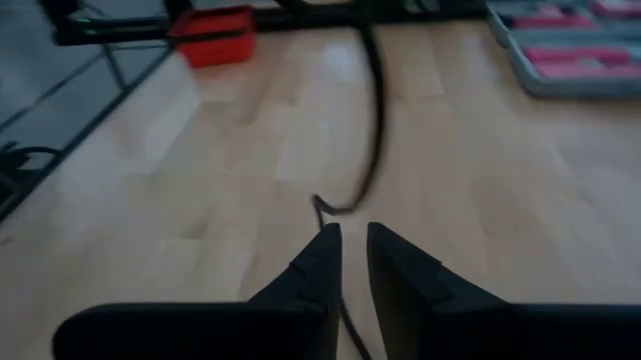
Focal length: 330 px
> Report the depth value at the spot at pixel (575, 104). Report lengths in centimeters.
33.2
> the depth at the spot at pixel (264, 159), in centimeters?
31.9
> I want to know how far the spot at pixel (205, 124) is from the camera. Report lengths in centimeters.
37.4
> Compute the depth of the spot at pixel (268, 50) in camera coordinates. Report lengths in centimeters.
50.6
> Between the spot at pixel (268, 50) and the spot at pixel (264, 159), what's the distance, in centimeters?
26.4
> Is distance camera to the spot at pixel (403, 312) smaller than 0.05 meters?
no
